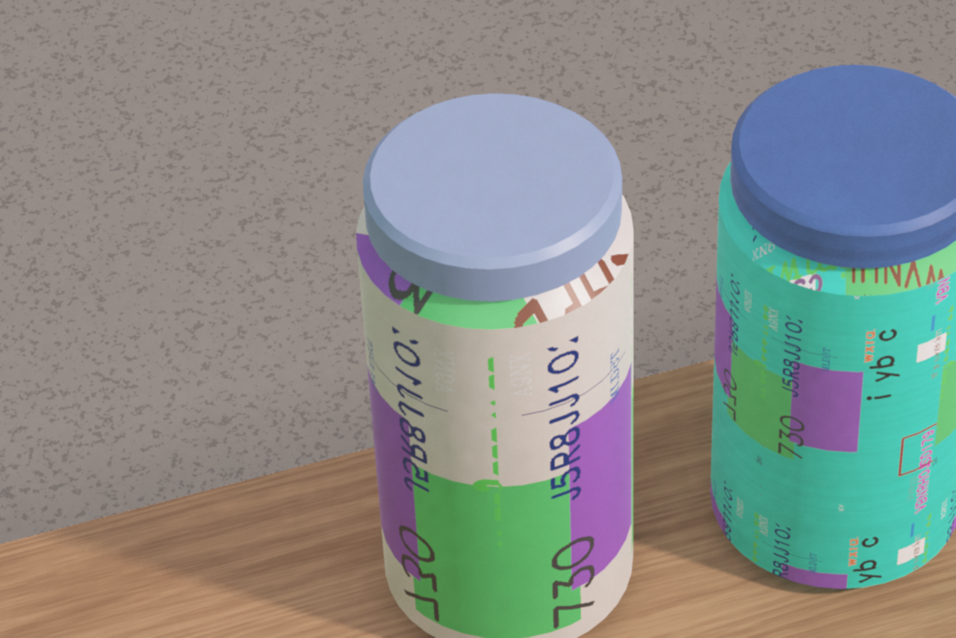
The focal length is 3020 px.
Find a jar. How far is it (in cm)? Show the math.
Position in the image: (500, 367)
Opposite edges: (367, 365), (632, 365)
Size in the image = 632 - 367 = 265 px
Real size ≈ 6.9 cm
Depth = focal length · real size / size in the image = 3020 · 6.9 / 265 = 78.6 cm
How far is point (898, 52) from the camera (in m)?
2.431
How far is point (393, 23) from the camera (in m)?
2.479
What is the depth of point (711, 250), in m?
2.275
